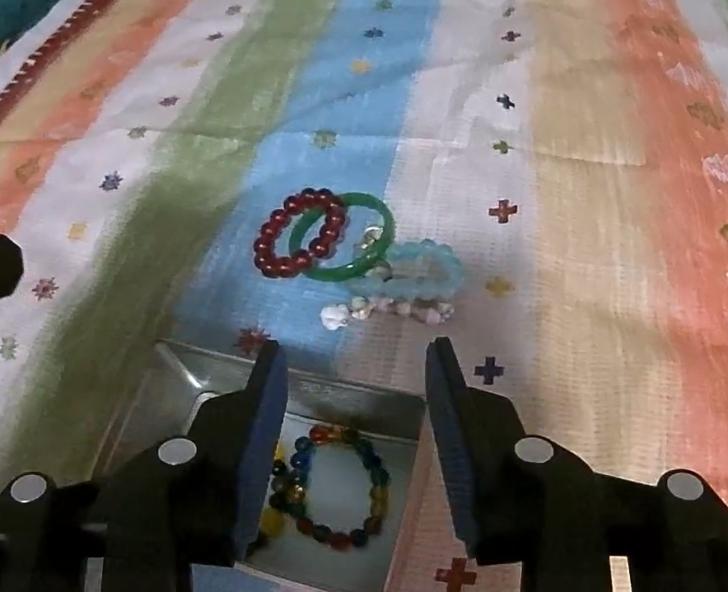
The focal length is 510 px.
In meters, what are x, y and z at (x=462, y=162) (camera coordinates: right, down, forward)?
(0.072, -0.096, 0.354)

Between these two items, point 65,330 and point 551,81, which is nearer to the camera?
point 65,330

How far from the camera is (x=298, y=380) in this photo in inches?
9.08

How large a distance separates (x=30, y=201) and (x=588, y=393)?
0.480 metres

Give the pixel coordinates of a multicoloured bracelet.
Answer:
(345, 488)

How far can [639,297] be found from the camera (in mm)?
283

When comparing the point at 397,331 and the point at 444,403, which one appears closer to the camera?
the point at 444,403

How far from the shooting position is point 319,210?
0.351 m

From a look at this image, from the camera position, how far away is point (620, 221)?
1.020 ft

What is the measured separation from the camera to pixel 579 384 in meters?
0.261

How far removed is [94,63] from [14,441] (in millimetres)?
478

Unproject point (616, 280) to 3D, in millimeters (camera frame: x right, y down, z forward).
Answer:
(158, -6, 291)

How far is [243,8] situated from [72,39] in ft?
0.938

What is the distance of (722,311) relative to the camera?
0.269 m

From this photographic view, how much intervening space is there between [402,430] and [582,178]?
0.220 metres

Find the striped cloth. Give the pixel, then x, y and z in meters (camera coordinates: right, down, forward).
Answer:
(613, 191), at (0.177, -0.070, 0.324)

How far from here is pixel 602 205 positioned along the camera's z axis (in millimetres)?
319

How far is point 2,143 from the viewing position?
46.6cm

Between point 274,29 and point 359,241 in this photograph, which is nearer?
point 359,241
